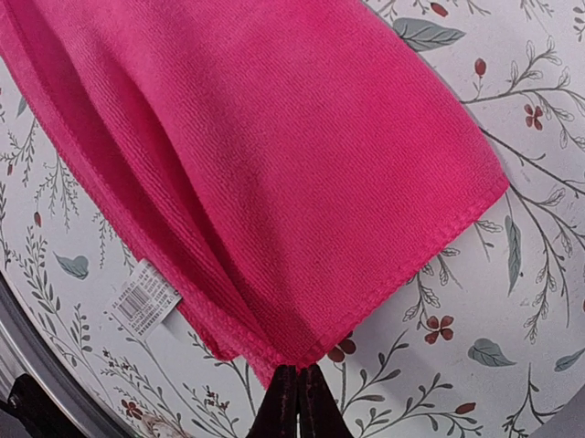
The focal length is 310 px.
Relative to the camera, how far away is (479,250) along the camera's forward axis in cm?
11.3

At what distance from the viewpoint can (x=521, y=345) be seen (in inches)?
4.49

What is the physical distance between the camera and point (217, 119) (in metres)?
0.113

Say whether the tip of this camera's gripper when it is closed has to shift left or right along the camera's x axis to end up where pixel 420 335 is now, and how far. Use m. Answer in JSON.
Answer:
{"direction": "right", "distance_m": 0.052}

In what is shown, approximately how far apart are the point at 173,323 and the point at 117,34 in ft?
0.461

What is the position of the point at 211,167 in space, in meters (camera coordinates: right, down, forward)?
(-0.031, -0.019, 0.114)

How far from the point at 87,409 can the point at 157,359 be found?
0.120m

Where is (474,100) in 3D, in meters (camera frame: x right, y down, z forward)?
(0.074, -0.048, 0.107)

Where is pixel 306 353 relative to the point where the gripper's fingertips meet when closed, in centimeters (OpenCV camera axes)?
(0.4, 0.3, 2.4)

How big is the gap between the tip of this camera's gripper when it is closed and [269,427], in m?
0.035

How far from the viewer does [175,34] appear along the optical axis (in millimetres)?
111

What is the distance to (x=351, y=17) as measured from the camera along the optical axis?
0.345 ft

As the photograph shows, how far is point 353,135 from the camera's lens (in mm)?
110

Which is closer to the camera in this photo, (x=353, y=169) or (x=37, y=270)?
(x=353, y=169)

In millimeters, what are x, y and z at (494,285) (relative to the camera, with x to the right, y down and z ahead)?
(87, 29, 113)

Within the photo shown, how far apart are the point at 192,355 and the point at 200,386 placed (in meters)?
0.018

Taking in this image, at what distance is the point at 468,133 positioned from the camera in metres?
0.104

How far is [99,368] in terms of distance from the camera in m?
0.141

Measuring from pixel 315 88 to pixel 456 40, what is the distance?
66 millimetres

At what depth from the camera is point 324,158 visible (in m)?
0.112

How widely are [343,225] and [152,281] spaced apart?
3.46 inches

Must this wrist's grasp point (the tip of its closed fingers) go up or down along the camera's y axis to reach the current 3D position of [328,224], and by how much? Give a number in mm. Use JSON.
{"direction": "up", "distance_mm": 50}

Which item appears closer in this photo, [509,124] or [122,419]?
[509,124]

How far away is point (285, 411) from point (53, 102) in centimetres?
15.8

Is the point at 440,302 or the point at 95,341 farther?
the point at 95,341
